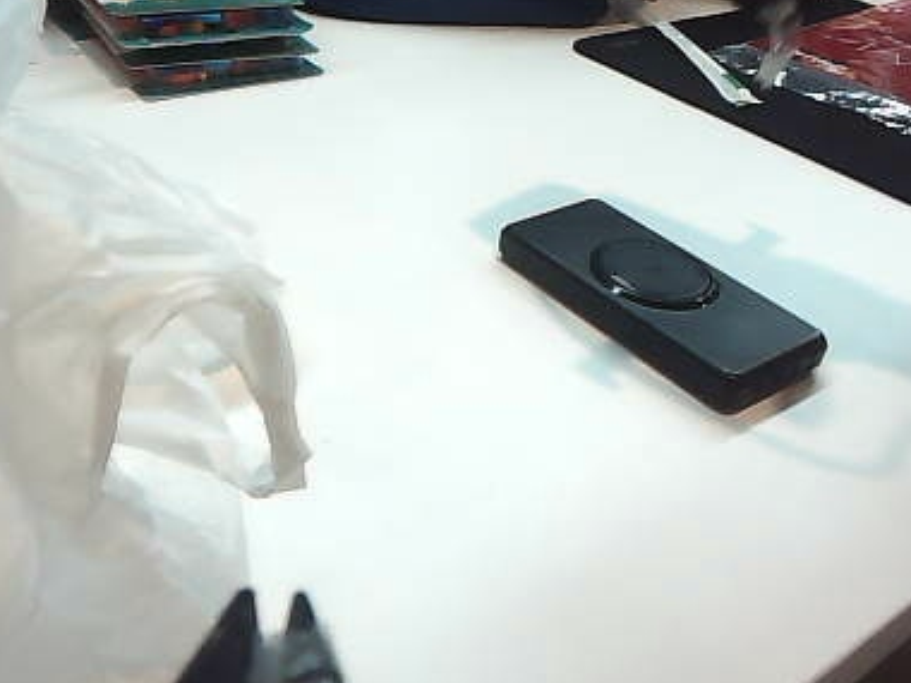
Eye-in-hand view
how long is the thing, the black power bank @ <715, 336>
Round it. Tell me briefly.
=> 14 centimetres end to end.
